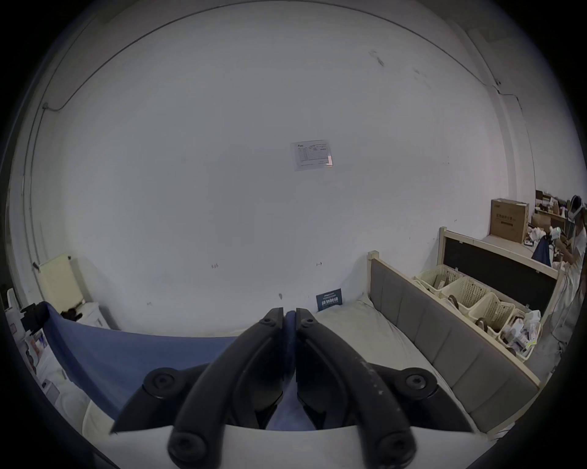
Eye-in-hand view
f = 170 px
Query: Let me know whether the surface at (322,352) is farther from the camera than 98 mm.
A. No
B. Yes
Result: A.
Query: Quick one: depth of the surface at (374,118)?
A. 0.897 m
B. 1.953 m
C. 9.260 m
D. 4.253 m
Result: A.
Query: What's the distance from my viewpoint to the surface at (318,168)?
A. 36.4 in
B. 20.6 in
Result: A.
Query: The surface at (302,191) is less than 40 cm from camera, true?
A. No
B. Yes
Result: A.
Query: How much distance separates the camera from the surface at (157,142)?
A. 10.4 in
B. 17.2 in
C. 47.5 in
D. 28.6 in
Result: D.
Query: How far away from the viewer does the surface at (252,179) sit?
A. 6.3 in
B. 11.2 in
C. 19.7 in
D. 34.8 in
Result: D.
